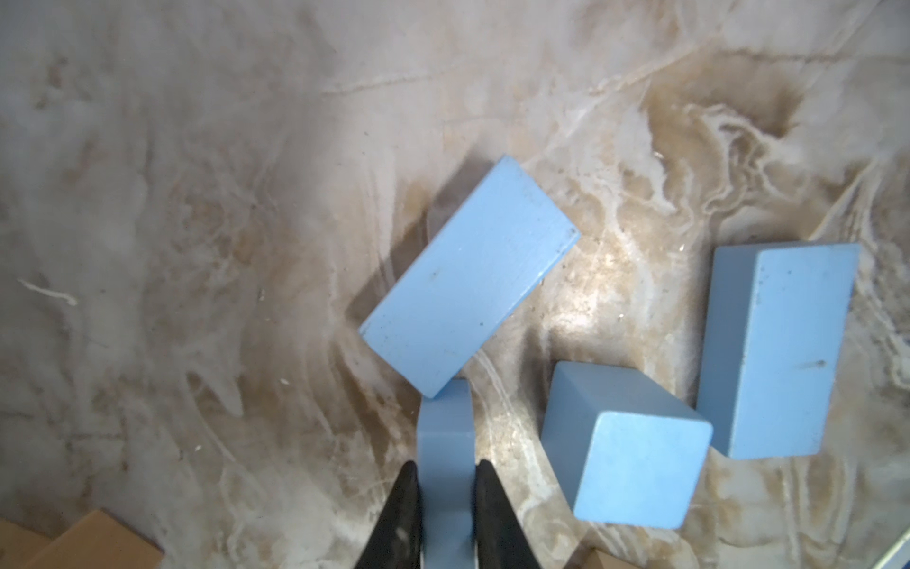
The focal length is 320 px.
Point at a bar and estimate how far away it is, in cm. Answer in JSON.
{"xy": [778, 344], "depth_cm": 9.0}
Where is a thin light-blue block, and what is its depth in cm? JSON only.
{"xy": [446, 432], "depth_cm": 7.7}
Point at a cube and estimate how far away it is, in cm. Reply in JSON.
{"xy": [636, 468], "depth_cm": 7.9}
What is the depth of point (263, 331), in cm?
10.2
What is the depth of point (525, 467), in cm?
11.3
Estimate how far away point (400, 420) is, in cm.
10.9
